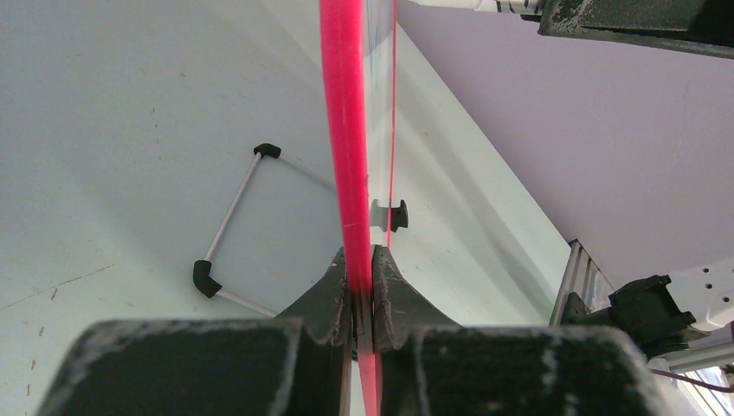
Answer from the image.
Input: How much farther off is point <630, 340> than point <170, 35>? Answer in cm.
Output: 9.5 cm.
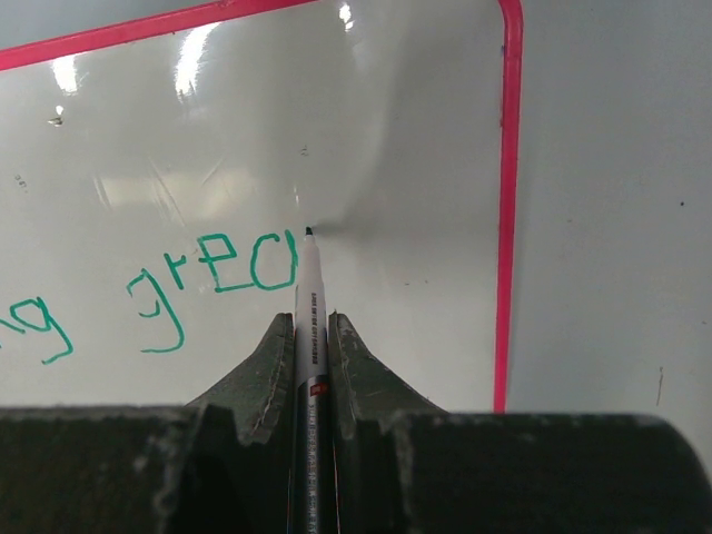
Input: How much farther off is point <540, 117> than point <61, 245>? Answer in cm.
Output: 19.9 cm.
